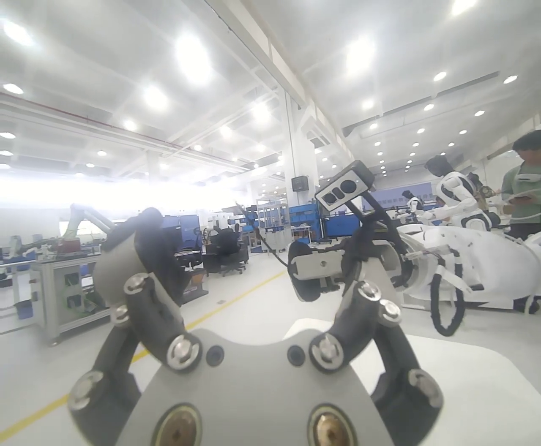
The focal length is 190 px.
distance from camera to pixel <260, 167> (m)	11.4
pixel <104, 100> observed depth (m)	8.2
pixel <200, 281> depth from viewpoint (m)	3.3
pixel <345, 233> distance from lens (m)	7.1
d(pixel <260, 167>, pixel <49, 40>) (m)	9.0
